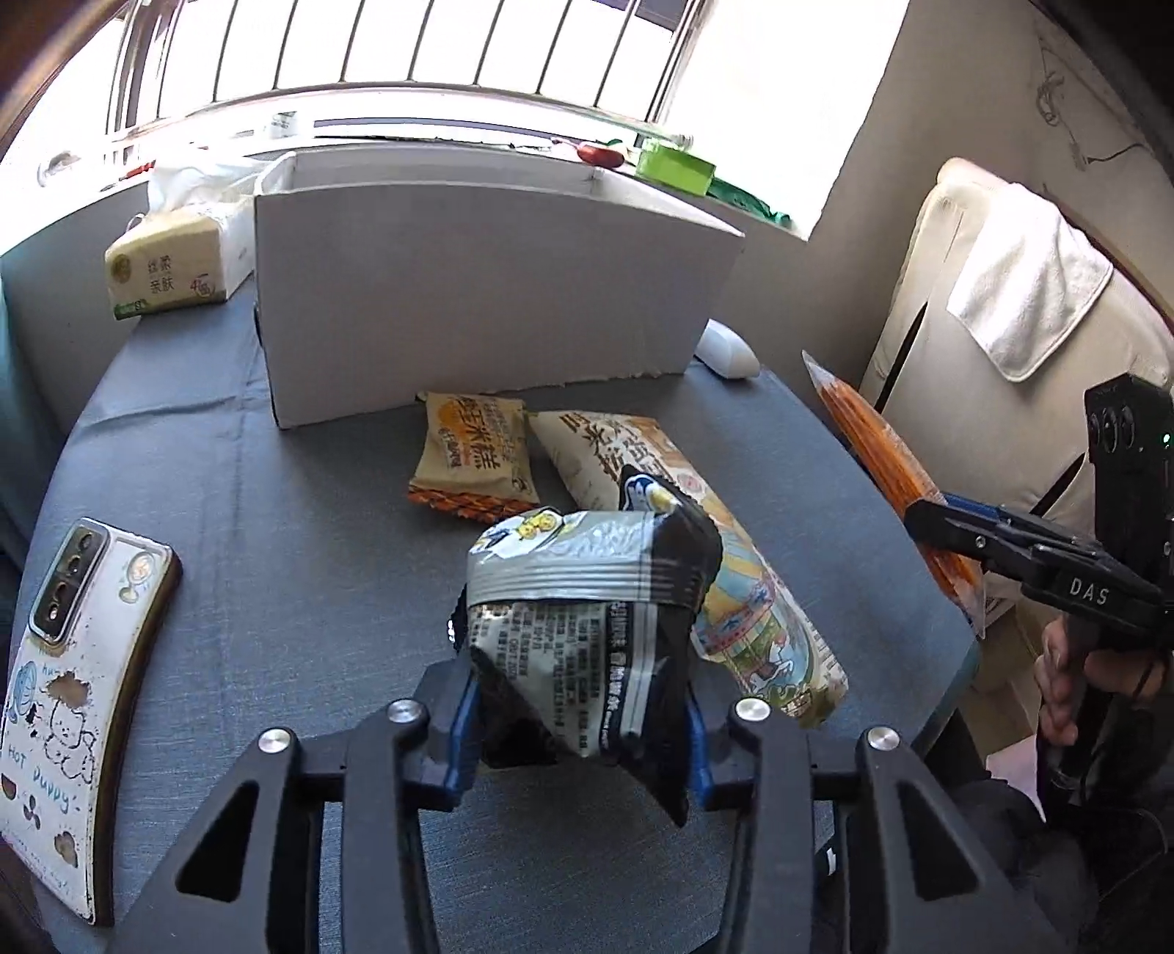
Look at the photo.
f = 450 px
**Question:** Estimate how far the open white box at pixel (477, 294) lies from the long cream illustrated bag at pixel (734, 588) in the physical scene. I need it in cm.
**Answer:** Around 17.2 centimetres, point to point.

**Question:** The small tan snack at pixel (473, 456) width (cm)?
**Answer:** Looks like 4.7 centimetres.

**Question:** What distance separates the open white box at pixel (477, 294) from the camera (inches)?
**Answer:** Estimated at 7.7 inches.

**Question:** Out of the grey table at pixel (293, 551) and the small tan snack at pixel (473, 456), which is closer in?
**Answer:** The grey table, I think.

